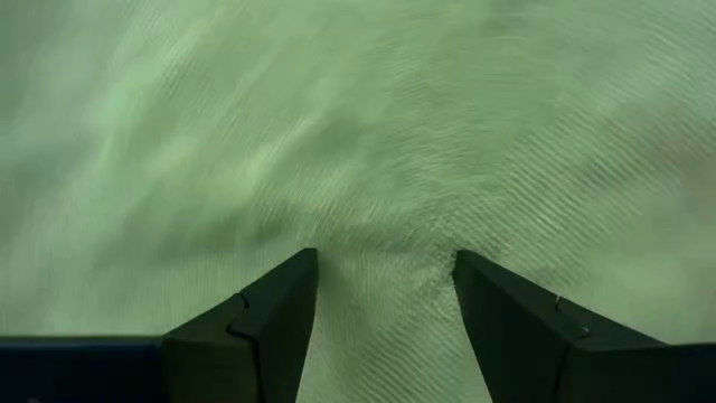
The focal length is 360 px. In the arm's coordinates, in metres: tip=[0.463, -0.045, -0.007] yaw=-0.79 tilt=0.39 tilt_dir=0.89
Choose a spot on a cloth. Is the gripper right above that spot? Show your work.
Cloth: pixel (385, 260)
Where the gripper would land: (394, 268)
Error right in the image ≈ -0.002 m
Error up in the image ≈ 0.004 m
Image right, in the arm's axes = (cos(yaw), sin(yaw)) = (cos(-0.79), sin(-0.79)) = (0.704, -0.710)
Image up, in the arm's axes = (-sin(yaw), cos(yaw)) = (0.710, 0.704)
Move = error right * image right + error up * image up = -0.002 * (0.704, -0.710) + 0.004 * (0.710, 0.704) = (0.001, 0.004) m
Target = tip + move = (0.463, -0.045) + (0.001, 0.004) = (0.464, -0.041) m
Length of the move = sqrt(0.001^2 + 0.004^2) = 0.004 m
Lined up (within 0.02 m)? 0.004 < 0.02, so yes
